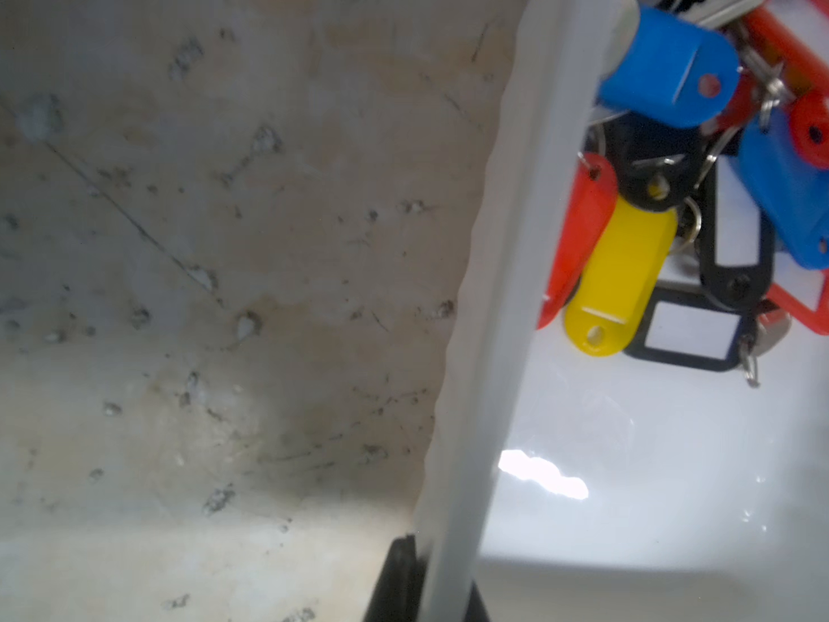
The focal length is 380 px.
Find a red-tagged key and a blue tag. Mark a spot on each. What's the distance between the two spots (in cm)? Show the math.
Red-tagged key: pixel (593, 194), depth: about 9.6 cm
Blue tag: pixel (672, 81), depth: about 8.9 cm
Offset in the image plane: about 2.7 cm
Depth offset = 9.6 - 8.9 = 0.7 cm
Total distance = sqrt(offset in the image plane^2 + depth offset^2) = sqrt(2.7^2 + 0.7^2) = 2.8 cm
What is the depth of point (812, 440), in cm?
13.3
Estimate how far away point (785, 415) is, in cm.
13.4
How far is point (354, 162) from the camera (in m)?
0.102
